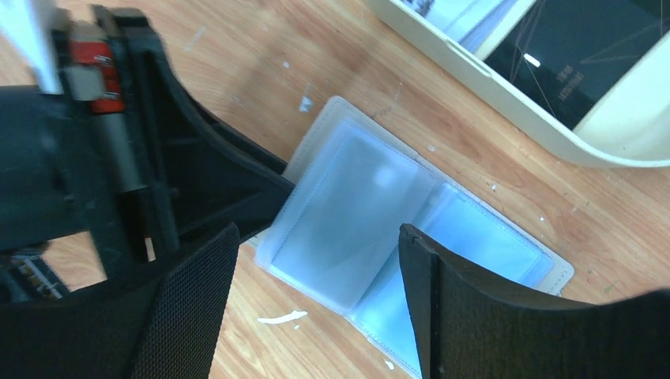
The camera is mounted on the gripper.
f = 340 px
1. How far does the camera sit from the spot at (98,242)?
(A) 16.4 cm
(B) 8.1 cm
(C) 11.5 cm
C
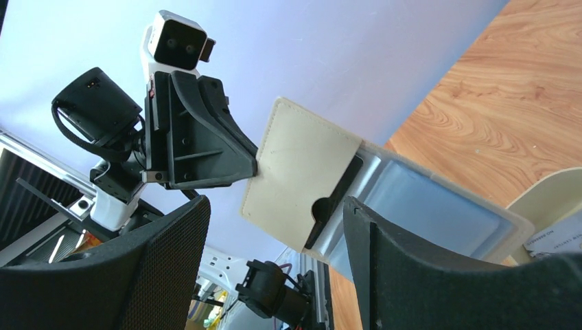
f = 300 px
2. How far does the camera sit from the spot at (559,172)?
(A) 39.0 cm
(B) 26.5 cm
B
